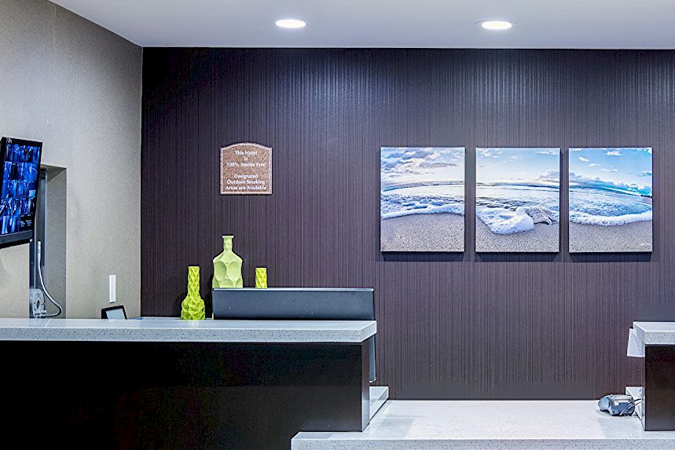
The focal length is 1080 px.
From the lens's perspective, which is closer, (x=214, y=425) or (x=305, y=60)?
(x=214, y=425)

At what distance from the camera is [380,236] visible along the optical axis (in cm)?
583

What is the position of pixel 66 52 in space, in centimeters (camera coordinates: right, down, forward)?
(-119, -77, 507)

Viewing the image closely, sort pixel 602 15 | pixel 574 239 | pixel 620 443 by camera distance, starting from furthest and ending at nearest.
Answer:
pixel 574 239 > pixel 602 15 > pixel 620 443

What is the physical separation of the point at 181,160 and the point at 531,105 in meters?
1.92

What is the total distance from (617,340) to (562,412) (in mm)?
2027

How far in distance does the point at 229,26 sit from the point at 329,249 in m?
1.30

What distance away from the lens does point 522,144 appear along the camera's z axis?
5761 mm

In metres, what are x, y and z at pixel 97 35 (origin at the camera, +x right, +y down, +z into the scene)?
(-1.13, -0.91, 5.45)

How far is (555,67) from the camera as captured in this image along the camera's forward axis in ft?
18.8

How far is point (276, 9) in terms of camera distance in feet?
16.1

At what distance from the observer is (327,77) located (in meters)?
5.92

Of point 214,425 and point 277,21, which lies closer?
point 214,425

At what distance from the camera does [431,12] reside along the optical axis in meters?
4.86

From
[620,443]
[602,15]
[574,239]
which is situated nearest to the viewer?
[620,443]

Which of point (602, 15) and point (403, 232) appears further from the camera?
point (403, 232)

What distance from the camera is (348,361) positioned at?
360 cm

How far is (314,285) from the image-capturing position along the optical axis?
19.5 feet

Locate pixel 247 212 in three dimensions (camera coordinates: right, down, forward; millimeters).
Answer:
(-472, -66, 5976)

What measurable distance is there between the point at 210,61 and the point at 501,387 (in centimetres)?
236

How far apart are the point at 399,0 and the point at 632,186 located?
180 cm

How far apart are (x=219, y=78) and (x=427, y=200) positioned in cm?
131

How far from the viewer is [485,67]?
5797 mm
